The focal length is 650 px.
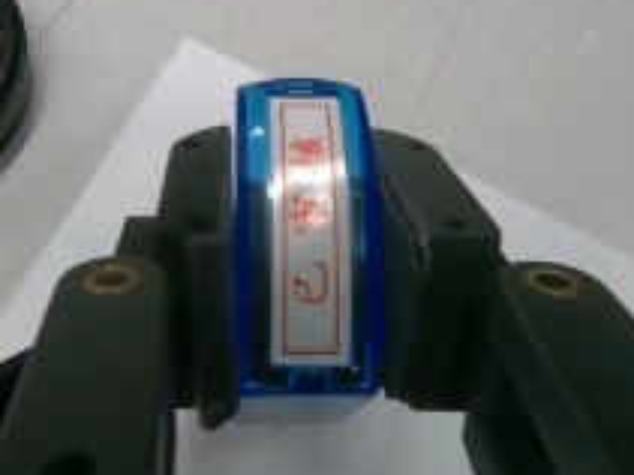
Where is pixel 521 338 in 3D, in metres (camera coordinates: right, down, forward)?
(0.023, 0.011, 0.076)

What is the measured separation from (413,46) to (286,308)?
10.7 cm

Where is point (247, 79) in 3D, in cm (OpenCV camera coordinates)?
(-1.8, -4.0, 16.4)

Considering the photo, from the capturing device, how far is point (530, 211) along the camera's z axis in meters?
0.171

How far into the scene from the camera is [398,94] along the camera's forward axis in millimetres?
173

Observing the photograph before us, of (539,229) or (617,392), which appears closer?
(617,392)

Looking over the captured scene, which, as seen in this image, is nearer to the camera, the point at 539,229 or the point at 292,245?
the point at 292,245

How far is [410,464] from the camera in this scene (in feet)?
0.460

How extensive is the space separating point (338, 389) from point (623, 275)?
10.1 centimetres

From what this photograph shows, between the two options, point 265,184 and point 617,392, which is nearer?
point 617,392

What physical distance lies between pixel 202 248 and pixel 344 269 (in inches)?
0.99

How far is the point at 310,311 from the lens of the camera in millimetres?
100

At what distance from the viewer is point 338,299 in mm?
100

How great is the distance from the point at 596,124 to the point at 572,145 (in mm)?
11

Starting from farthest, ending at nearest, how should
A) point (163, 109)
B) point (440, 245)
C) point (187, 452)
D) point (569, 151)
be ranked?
1. point (569, 151)
2. point (163, 109)
3. point (187, 452)
4. point (440, 245)

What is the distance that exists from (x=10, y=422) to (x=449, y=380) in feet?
0.200

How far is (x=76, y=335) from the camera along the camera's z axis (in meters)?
0.068

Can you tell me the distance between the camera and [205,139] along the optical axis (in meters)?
0.112

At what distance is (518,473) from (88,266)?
5.8 cm

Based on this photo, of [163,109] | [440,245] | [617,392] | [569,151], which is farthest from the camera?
[569,151]

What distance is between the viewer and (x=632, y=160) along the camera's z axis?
7.26 inches

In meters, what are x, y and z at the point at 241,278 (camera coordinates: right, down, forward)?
(-0.012, 0.006, 0.099)

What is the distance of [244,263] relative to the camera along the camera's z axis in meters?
0.099
